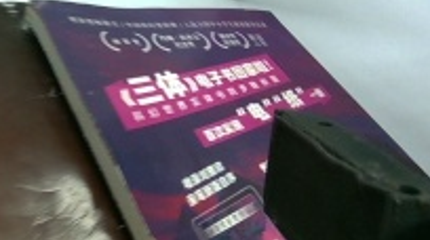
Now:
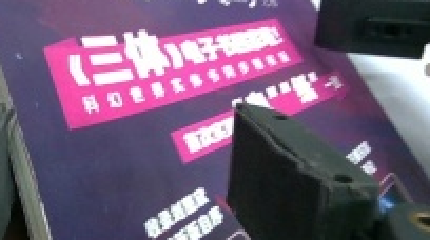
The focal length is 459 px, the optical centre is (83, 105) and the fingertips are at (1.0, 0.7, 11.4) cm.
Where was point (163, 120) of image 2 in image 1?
[187, 123]
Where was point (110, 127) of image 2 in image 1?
[152, 128]
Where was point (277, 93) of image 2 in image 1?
[270, 103]
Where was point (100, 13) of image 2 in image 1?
[137, 63]
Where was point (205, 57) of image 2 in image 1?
[213, 83]
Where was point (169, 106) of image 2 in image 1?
[191, 114]
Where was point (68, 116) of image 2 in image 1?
[124, 124]
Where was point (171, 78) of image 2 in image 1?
[190, 98]
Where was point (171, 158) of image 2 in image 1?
[195, 145]
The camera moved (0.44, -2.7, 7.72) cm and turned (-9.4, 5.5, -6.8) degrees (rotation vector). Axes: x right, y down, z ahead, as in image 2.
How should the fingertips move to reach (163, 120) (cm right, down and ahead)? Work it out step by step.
Same point in image 1: (187, 123)
Lens distortion: small
With the camera's turn undone = (187, 123) rotated by (9.4, -5.5, 6.8) degrees = (144, 57)
Disparity in y = 57 - 120 = -63 px
Pixels from centre = 57 - 105 = -48 px
Depth = (focal length * move down - pixels from centre * move ahead) / disparity = (459 * (-2.7) - (-48) * 7.72) / (-63) = (-1239.3 - (-370.56)) / (-63) = -868.74 / (-63) = 13.8 cm
Right of the camera = (x - centre x) * depth / focal length = (163 - 83) * 13.8 / 459 = 2.4 cm
Down from the camera = (y - centre y) * depth / focal length = (120 - 105) * 13.8 / 459 = 0.5 cm
From the fingertips = (right, down, depth) - fingertips = (2.4, 0.5, 13.8) - (1.0, 0.7, 11.4) = (1.4, -0.2, 2.4) cm
Between the fingers? no
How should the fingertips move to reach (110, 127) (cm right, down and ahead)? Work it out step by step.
Same point in image 1: (152, 128)
Lens distortion: small
With the camera's turn undone = (152, 128) rotated by (9.4, -5.5, 6.8) degrees = (109, 58)
Disparity in y = 58 - 127 = -69 px
Pixels from centre = 58 - 105 = -47 px
Depth = (focal length * move down - pixels from centre * move ahead) / disparity = (459 * (-2.7) - (-47) * 7.72) / (-69) = (-1239.3 - (-362.84)) / (-69) = -876.46 / (-69) = 12.7 cm
Right of the camera = (x - centre x) * depth / focal length = (110 - 83) * 12.7 / 459 = 0.7 cm
Down from the camera = (y - centre y) * depth / focal length = (127 - 105) * 12.7 / 459 = 0.6 cm
From the fingertips = (right, down, depth) - fingertips = (0.7, 0.6, 12.7) - (1.0, 0.7, 11.4) = (-0.3, -0.1, 1.3) cm
Between the fingers? maybe
